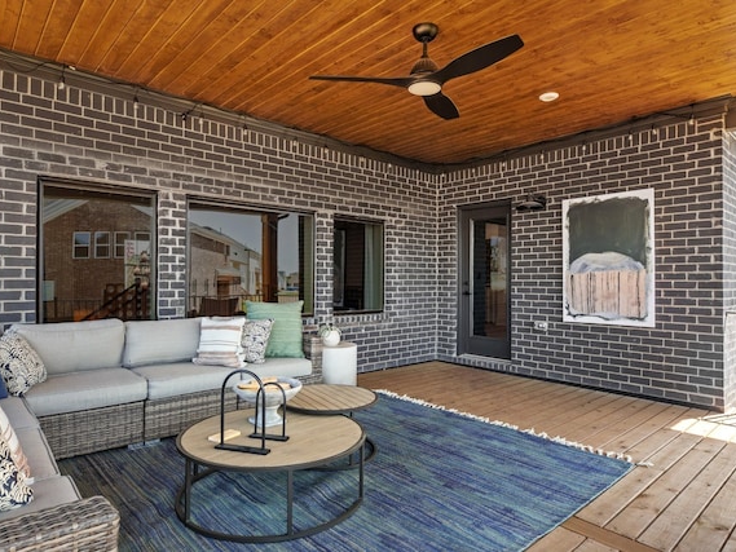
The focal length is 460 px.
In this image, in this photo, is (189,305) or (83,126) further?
(189,305)

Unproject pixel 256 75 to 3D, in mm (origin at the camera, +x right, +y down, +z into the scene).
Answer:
(-931, -1681, 3914)

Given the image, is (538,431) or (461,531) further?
(538,431)

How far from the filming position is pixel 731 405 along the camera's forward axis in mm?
4324

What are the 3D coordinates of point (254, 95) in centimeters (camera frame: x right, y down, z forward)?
(-106, -168, 434)

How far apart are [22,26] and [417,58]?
8.97ft

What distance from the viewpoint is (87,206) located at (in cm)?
418

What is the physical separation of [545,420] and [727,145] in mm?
3146

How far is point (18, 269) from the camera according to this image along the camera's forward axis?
366 cm

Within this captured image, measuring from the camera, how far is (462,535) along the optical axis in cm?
218

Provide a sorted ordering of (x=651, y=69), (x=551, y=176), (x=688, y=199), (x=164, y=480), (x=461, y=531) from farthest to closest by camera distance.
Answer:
(x=551, y=176)
(x=688, y=199)
(x=651, y=69)
(x=164, y=480)
(x=461, y=531)

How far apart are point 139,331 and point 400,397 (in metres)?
2.46

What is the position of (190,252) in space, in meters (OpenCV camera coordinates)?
(-1.77, -0.23, 4.70)

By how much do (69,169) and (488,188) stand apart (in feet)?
15.4

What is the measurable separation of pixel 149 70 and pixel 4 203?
59.6 inches

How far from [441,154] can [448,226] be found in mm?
1068

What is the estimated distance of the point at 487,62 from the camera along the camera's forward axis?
2.76 meters

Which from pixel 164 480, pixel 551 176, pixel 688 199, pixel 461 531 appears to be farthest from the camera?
pixel 551 176

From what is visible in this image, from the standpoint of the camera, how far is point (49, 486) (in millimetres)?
1742

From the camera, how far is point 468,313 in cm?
655

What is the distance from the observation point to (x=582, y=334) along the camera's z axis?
5216mm

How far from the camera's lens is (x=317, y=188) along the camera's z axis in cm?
556

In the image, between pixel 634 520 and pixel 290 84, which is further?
pixel 290 84
